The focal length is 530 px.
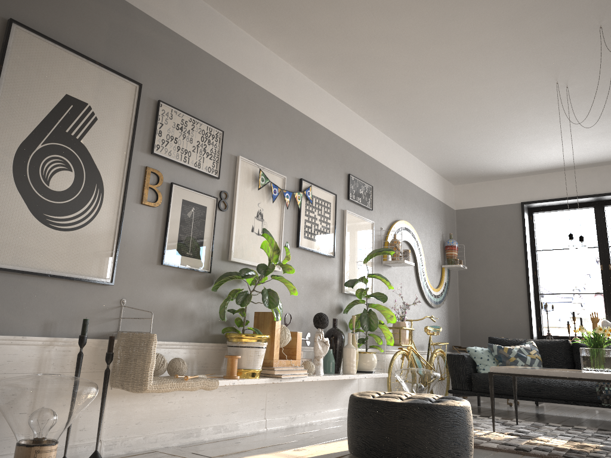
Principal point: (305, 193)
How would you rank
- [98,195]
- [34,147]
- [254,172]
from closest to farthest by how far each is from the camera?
[34,147] < [98,195] < [254,172]

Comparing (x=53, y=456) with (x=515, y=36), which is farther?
(x=515, y=36)

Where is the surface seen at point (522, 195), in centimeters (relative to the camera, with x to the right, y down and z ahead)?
(302, 3, 732)

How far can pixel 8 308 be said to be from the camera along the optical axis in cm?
249

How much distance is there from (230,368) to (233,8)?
2552mm

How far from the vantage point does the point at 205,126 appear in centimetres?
369

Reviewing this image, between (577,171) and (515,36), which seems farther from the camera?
(577,171)

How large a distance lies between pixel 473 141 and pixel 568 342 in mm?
2428

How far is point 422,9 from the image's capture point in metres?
3.85

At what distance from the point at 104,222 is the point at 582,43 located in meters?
3.79

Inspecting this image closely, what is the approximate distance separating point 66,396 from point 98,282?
0.77 meters

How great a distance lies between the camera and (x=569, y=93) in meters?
4.98

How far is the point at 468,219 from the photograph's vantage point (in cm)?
769

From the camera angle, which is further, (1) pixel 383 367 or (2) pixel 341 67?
(1) pixel 383 367

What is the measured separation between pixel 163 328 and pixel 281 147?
1.85 m

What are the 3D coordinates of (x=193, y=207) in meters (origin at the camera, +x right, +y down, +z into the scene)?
(-0.74, 0.10, 3.51)

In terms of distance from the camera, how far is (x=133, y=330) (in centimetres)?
304

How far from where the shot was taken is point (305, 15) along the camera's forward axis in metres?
3.98

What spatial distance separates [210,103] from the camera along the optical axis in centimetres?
380

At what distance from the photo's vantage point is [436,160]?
692 centimetres

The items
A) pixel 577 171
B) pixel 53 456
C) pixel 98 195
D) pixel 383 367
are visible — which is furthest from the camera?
pixel 577 171

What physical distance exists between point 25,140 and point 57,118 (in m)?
0.22

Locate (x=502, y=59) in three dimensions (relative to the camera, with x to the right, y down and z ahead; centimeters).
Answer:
(166, -113, 445)
